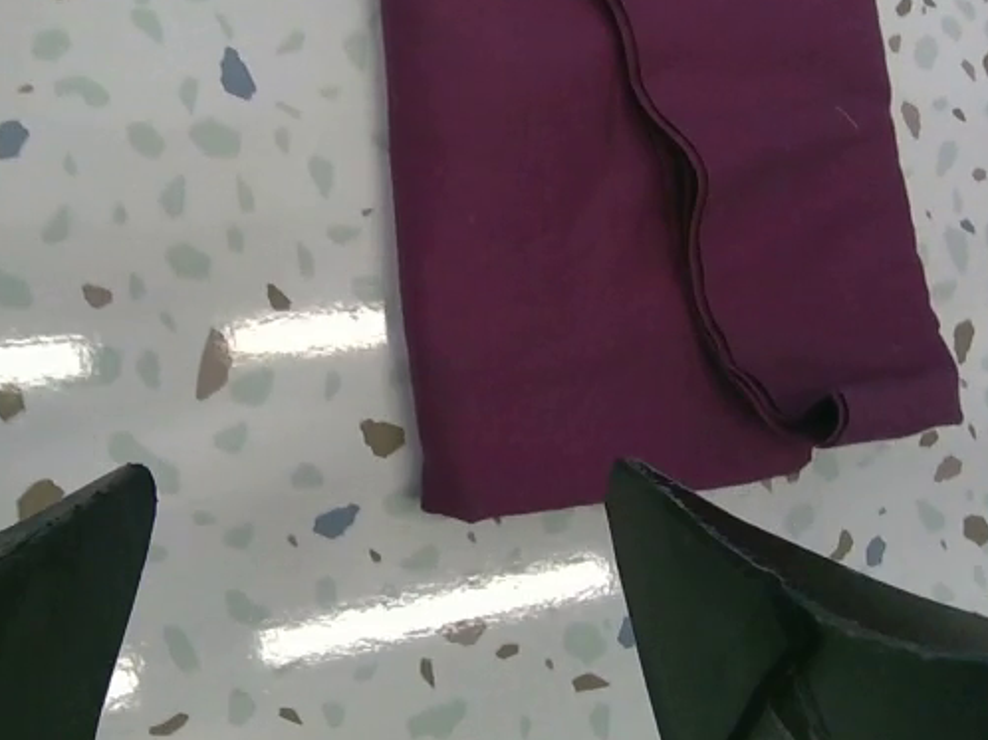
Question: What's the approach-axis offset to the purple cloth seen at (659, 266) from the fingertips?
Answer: Approximately 16.7 centimetres.

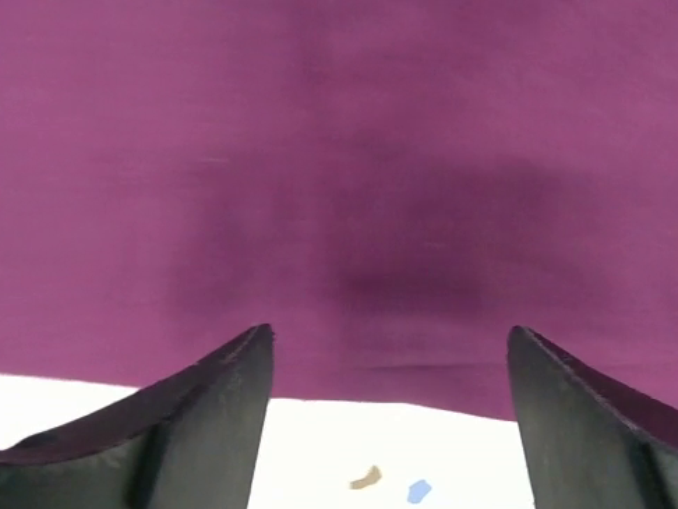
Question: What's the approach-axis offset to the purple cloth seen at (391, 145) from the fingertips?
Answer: Approximately 5.4 centimetres.

